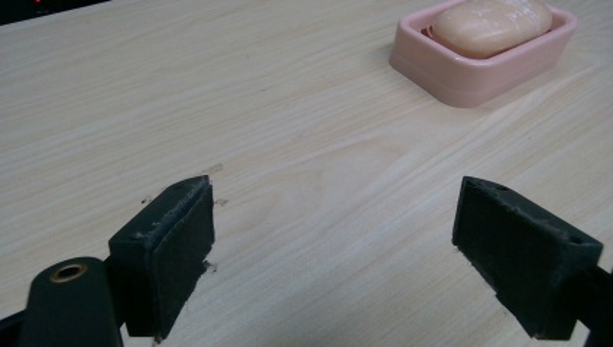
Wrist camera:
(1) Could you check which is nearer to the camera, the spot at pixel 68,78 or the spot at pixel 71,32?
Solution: The spot at pixel 68,78
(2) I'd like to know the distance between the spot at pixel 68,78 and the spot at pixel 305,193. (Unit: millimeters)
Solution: 238 mm
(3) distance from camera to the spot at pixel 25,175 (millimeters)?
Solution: 202 mm
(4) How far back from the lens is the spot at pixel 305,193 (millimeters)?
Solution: 186 mm
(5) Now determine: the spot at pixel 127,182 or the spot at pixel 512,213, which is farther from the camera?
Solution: The spot at pixel 127,182
